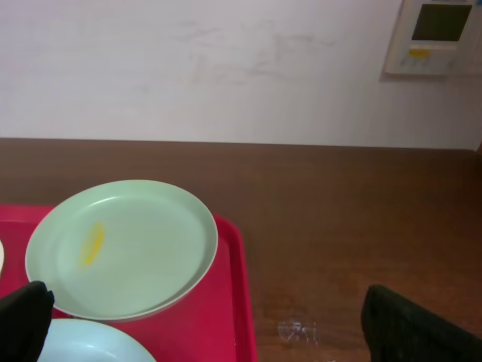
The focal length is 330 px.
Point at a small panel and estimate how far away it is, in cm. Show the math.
Pixel: (445, 36)
Endpoints: (416, 21), (465, 23)
Span in the image = √((465 − 416)² + (23 − 21)²) = 49 px
Physical span ≈ 7.8 cm
Depth = focal length × physical span ÷ span in the image = 330 × 7.8 ÷ 49 = 52.5 cm
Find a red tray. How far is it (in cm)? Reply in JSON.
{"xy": [233, 292], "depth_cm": 30.5}
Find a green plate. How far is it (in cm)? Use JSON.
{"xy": [124, 246], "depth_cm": 34.6}
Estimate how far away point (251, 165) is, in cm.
54.9
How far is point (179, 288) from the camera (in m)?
0.304
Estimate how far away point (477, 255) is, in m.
0.367
